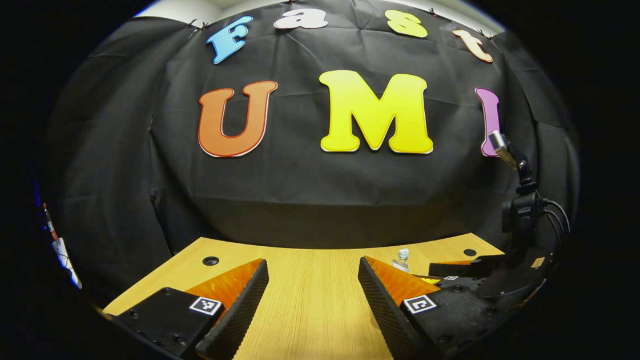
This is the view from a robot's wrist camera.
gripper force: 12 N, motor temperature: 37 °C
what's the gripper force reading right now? the gripper force is 12 N.
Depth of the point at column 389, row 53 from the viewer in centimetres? About 45.3 cm from the camera.
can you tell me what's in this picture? a fisheye view of a light wooden table with black and orange gripper fingers in front, and a black cloth backdrop with colorful letters spelling "fast umi".
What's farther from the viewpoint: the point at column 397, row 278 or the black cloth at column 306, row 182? Farther: the black cloth at column 306, row 182
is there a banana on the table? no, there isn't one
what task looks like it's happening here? not clear, the gripper is just open over a table
